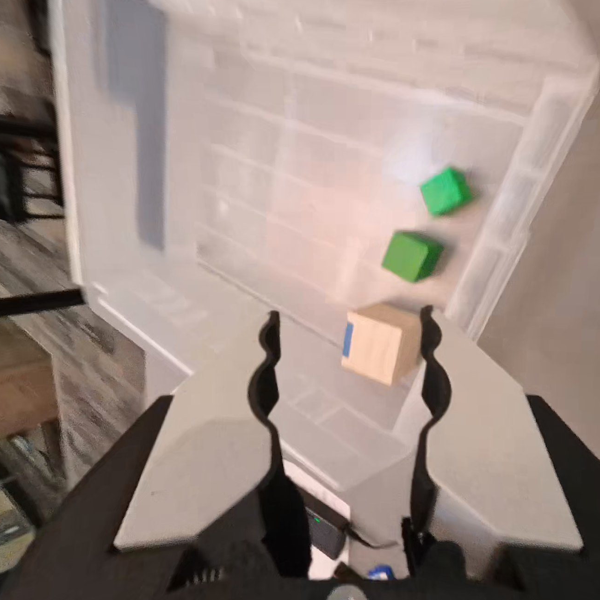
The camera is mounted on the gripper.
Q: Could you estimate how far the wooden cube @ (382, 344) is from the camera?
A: 227 millimeters
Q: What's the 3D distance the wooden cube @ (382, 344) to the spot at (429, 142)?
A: 124 millimeters
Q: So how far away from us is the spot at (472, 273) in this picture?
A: 177 millimeters
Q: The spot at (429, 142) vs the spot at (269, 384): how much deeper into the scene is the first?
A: 125 millimeters
